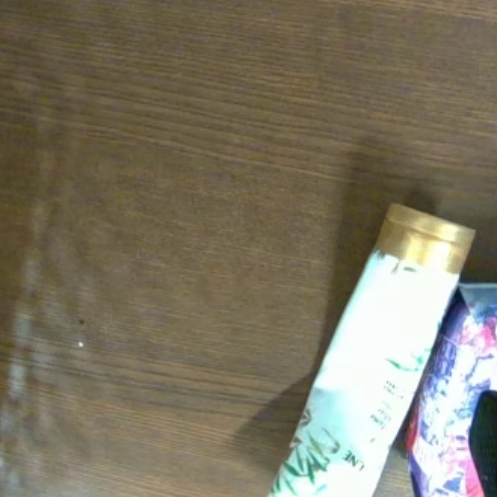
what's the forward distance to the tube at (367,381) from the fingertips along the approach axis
145 mm or so.
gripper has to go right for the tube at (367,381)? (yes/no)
Yes.
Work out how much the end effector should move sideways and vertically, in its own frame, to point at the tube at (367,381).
It's 77 mm right and 117 mm down.
